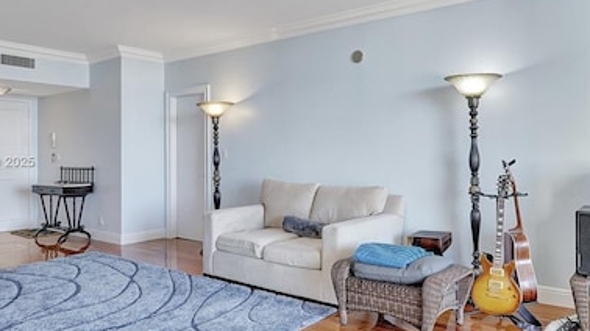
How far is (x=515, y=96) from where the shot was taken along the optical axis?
346 centimetres

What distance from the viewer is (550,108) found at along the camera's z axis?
130 inches

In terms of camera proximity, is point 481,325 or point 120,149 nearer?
point 481,325

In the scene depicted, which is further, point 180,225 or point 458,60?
point 180,225

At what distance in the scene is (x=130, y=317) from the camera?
329 cm

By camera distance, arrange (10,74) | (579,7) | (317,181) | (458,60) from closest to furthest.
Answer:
(579,7), (458,60), (317,181), (10,74)

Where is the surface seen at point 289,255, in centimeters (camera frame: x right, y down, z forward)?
(-3, 68, 362)

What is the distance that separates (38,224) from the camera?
25.7 feet

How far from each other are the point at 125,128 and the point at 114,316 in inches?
130

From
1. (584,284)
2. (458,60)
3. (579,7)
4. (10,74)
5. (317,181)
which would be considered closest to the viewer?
(584,284)

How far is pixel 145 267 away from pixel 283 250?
1.73 metres

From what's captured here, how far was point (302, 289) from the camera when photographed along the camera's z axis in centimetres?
356

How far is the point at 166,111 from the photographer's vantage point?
646cm

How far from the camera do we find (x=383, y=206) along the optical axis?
3.95 meters

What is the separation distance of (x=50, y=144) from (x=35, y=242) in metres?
1.73

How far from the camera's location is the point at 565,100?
323 cm

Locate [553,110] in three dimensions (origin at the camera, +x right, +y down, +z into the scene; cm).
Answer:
(187, -40, 328)

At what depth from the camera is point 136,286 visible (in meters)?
4.07

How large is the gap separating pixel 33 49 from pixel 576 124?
236 inches

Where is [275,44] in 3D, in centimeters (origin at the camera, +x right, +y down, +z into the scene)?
(-20, -130, 513)

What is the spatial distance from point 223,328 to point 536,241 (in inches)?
89.9

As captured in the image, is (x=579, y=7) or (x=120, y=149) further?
(x=120, y=149)

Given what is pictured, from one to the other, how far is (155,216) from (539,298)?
4.79 meters
